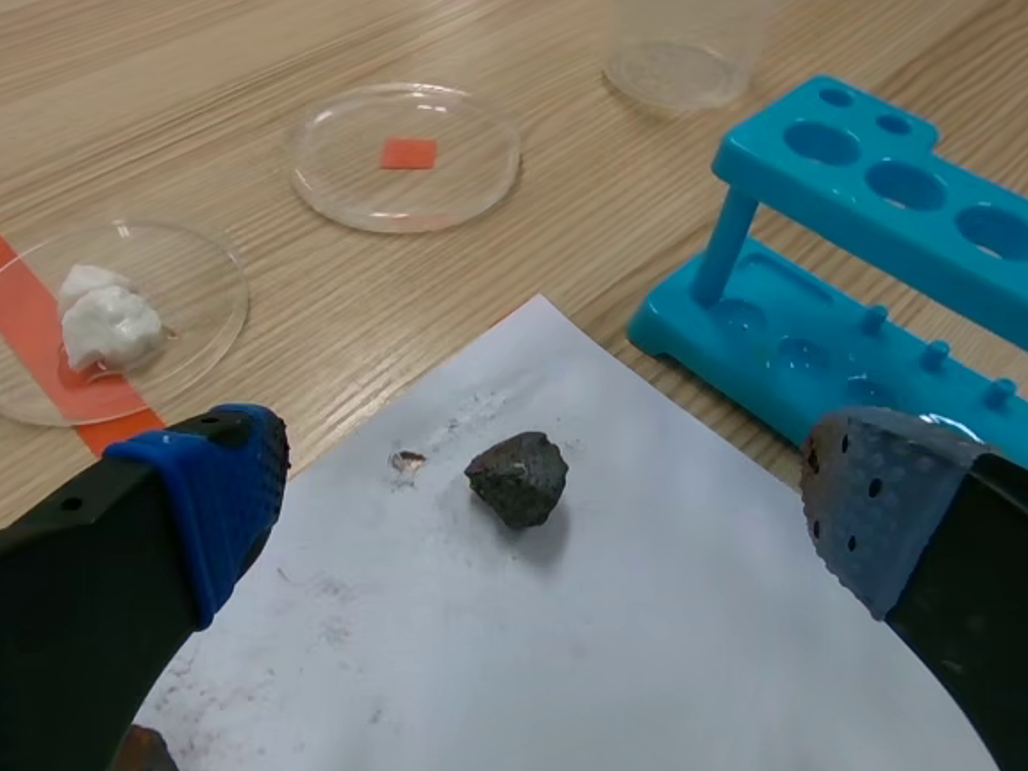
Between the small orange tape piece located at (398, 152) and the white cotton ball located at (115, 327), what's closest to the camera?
white cotton ball
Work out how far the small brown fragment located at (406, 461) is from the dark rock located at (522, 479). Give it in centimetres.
3.9
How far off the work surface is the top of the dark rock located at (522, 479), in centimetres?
1.9
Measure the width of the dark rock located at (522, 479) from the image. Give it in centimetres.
2.3
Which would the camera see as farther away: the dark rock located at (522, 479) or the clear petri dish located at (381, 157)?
clear petri dish
